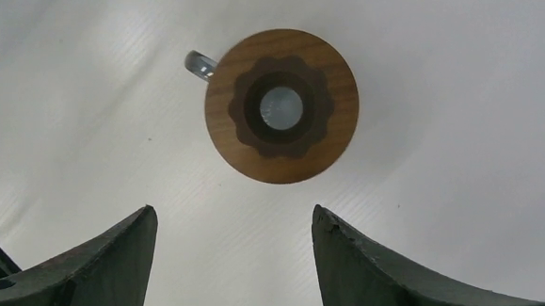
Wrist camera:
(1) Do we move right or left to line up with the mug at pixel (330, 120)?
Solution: Right.
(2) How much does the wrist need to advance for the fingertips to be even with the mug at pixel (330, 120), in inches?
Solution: Roughly 3.7 in.
